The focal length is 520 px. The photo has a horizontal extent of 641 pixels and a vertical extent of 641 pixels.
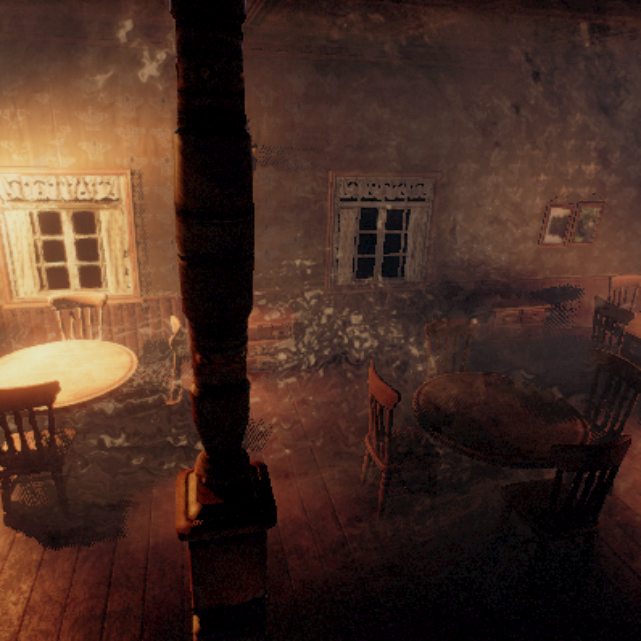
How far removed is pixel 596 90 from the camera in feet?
23.4

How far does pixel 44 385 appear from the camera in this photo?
146 inches

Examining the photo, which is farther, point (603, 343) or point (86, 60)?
point (603, 343)

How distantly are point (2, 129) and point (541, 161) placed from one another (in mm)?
6896

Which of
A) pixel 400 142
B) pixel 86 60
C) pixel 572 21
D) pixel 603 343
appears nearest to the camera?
pixel 572 21

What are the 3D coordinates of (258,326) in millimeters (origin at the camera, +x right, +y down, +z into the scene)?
(-785, 65, 6453)

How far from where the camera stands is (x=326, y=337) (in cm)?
746

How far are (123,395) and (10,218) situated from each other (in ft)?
7.97

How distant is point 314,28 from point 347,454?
4.31 meters

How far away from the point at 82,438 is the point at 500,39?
19.7 ft

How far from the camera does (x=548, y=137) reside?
284 inches

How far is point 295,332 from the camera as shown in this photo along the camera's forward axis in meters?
7.31

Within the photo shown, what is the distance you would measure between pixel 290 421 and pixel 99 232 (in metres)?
3.28

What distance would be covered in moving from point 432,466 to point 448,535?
558 mm

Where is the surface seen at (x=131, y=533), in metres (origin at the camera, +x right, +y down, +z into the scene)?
(-1.47, 1.65, 4.04)

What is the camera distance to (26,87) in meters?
5.48

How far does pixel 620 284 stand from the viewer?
7122 mm

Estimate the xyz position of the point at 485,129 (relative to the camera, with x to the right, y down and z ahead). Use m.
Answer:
(2.23, -2.60, 6.94)

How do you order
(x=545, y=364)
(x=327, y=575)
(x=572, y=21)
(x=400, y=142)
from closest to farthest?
(x=327, y=575) < (x=572, y=21) < (x=400, y=142) < (x=545, y=364)

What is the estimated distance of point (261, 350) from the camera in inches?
257

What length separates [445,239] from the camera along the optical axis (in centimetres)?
739

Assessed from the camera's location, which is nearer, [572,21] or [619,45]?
[572,21]

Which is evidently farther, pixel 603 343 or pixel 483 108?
pixel 483 108
